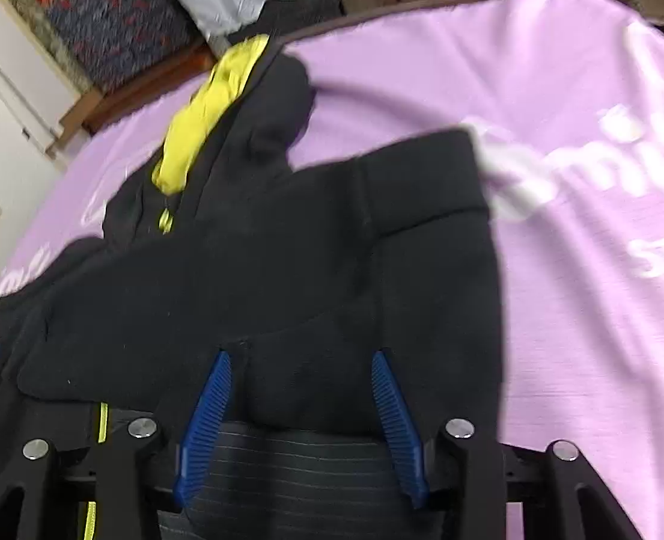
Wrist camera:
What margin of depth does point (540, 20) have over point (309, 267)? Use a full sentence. Relative to the camera, point (540, 20) is deeper than point (309, 267) by 10.3 cm.
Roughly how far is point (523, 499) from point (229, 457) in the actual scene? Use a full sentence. Between point (523, 499) and point (229, 457), the distance is 10.9 cm.
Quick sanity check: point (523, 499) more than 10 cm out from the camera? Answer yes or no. no
